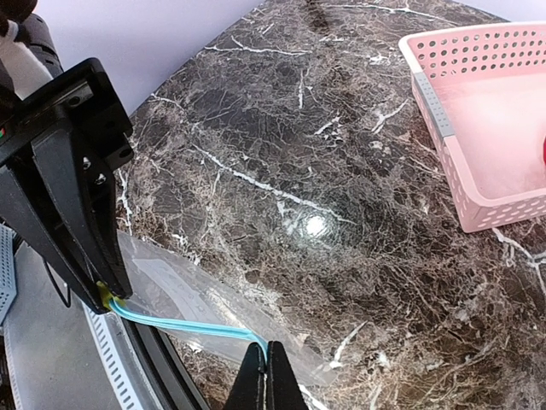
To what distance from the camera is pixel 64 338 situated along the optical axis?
37.9cm

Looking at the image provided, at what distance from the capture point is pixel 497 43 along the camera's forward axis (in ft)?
0.759

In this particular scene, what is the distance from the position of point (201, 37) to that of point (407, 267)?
0.641m

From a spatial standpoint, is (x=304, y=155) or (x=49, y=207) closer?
(x=49, y=207)

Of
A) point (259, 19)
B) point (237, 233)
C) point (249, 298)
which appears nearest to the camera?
point (249, 298)

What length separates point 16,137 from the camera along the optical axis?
0.092 metres

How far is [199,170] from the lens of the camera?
0.408 m

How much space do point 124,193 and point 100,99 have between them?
0.381m

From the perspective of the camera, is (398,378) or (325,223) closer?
(398,378)

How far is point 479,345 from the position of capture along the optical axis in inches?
7.28

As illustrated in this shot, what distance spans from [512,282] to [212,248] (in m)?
0.324

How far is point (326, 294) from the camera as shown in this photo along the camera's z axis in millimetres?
265

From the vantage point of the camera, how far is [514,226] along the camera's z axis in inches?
8.28

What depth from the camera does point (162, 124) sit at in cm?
51.1

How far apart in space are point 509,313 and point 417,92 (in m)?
0.249

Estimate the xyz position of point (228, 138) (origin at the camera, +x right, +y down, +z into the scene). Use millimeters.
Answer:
(-53, -97, 413)

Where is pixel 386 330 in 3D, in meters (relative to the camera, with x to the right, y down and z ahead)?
(0.107, 0.110, 0.227)
